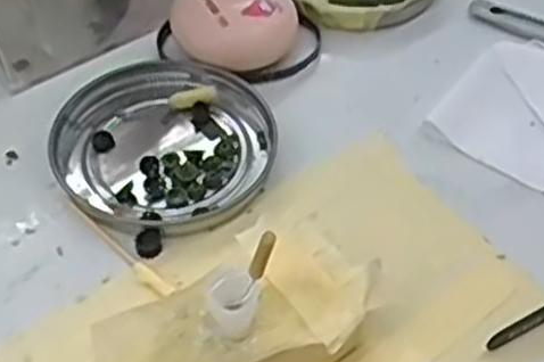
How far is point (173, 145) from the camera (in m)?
0.32
